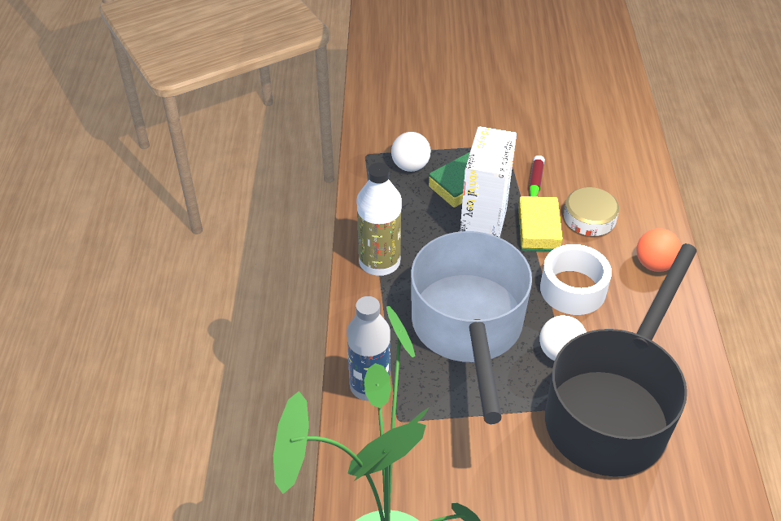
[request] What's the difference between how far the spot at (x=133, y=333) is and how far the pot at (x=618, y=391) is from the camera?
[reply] 0.87 metres
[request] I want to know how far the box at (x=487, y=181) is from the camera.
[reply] 1.36 metres
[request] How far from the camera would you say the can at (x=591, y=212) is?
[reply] 1.48 metres
